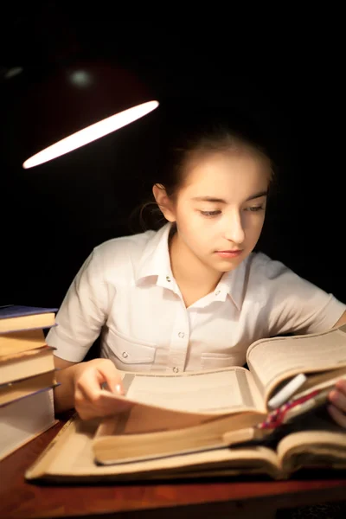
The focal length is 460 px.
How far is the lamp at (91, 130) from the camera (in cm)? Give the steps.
Edges: (22, 167), (158, 101)
True span across the line of sight ≈ 23.2 cm
Apparent span = √((158 - 22)² + (167 - 101)²) = 151 px
Depth = focal length × true span / apparent span = 460 × 23.2 / 151 = 70.7 cm
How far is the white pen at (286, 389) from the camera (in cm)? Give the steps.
Edges: (268, 408), (305, 375)
True span across the line of sight ≈ 7.1 cm
Apparent span = √((305 - 268)² + (408 - 375)²) = 50 px
Depth = focal length × true span / apparent span = 460 × 7.1 / 50 = 65.3 cm
